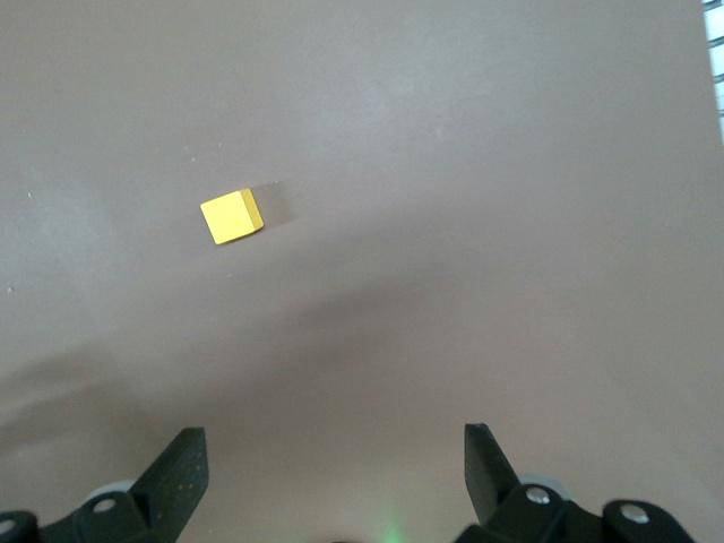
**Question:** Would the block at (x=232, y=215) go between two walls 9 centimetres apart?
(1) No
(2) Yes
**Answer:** 2

